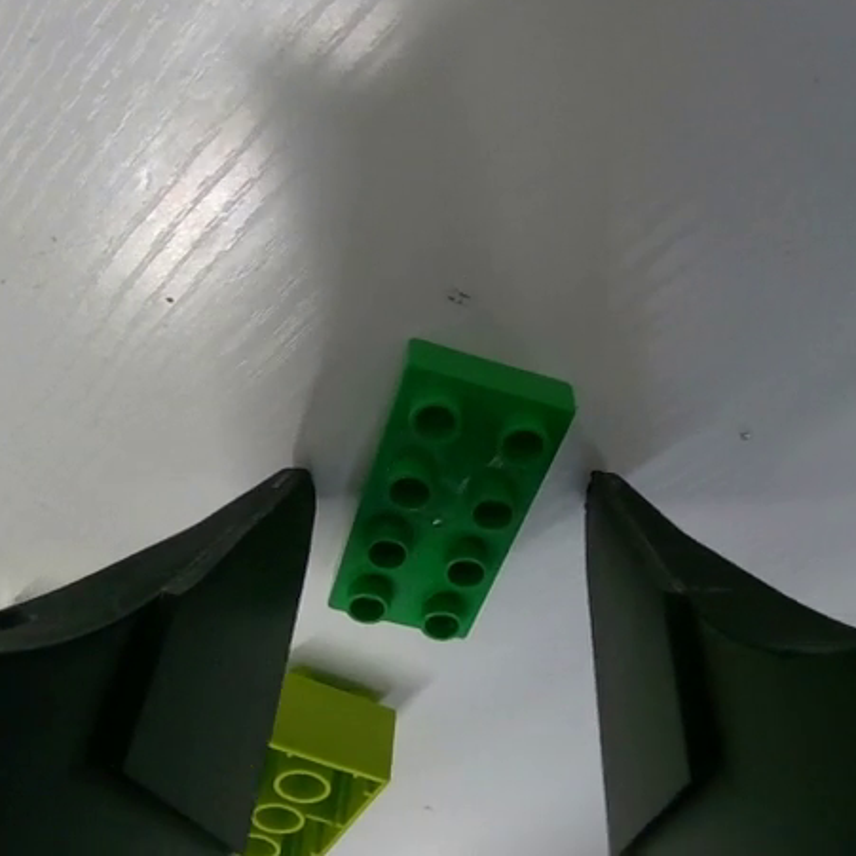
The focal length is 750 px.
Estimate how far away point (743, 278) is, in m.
0.13
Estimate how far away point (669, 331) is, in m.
0.13
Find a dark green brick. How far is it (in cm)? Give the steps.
Location: (464, 458)
Opposite edges: (369, 472), (523, 521)
Span in the image = √((523 − 369)² + (521 − 472)²) = 162 px
Real span ≈ 3.0 cm
Depth = focal length × real span ÷ span in the image = 750 × 3.0 ÷ 162 = 13.9 cm
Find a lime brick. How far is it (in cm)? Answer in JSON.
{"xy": [321, 762], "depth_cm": 16.5}
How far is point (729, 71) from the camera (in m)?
0.11
